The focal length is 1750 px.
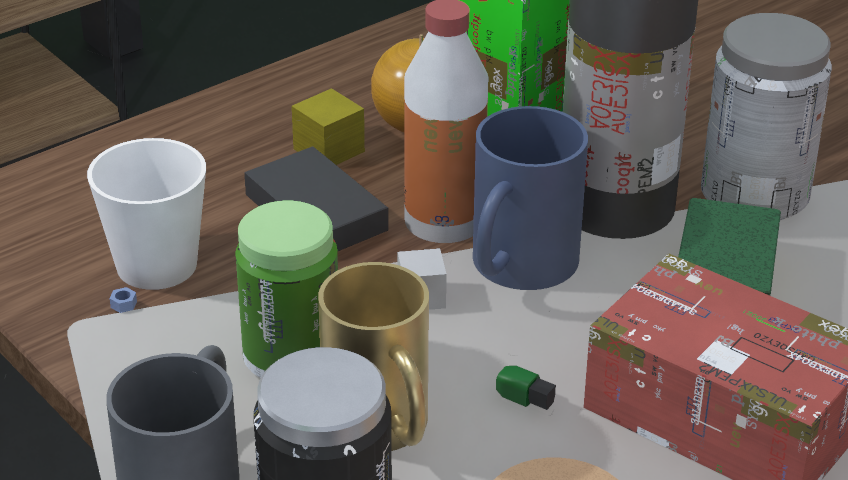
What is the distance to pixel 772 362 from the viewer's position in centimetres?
105.6

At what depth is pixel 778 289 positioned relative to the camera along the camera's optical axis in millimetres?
1227

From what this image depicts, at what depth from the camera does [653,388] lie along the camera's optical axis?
1.076 meters

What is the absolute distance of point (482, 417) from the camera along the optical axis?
1118mm

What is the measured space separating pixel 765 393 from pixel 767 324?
0.216 feet

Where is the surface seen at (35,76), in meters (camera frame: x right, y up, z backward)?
(-0.615, 0.259, -2.774)

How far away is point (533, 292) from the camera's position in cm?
122.3

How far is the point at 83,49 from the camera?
287.0 centimetres

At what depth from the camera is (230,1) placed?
3005 mm

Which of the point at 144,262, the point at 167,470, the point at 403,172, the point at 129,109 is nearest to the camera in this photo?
the point at 167,470

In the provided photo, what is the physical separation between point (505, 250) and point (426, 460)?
0.188 meters

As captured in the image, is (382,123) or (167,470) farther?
(382,123)

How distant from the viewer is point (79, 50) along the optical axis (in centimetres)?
286.7

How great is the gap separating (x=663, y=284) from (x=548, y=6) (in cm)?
26.0

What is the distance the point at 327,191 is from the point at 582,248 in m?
0.191

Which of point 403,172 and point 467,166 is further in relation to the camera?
point 403,172

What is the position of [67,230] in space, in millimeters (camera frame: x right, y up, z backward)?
(-261, 7, -1284)

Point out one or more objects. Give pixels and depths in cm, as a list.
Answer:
- jar [323, 418]: 96.9 cm
